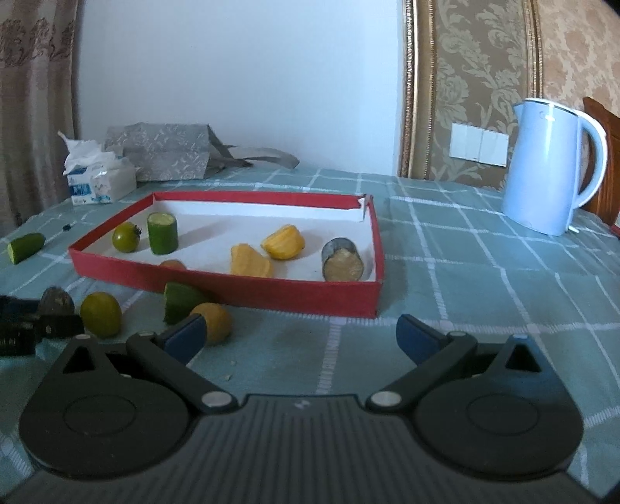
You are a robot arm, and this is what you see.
Q1. Give me the range from the camera to the spot at pixel (164, 183).
A1. 57 centimetres

Q2. Let me know whether the red tray at (232, 289) is farther from the camera than 10 centimetres. Reply YES or NO.
A2. YES

Q3. Find the distance between the small brown round fruit at (173, 264) and the camera.
A3. 24 centimetres

Q4. What's the range from the camera to the spot at pixel (431, 94)?
A4. 58 centimetres

Q5. Compare the depth of the spot at pixel (403, 189) and the spot at pixel (400, 176); which is closer to the camera?
A5. the spot at pixel (403, 189)

Q6. What's the depth of the spot at pixel (92, 342) in this frame?
A6. 7 centimetres

Q7. Please compute the straight-line distance between the spot at pixel (400, 176) and the red tray at (232, 289).
A7. 59 centimetres

Q8. Distance of the spot at pixel (121, 110) from the lens?
A8. 83 centimetres

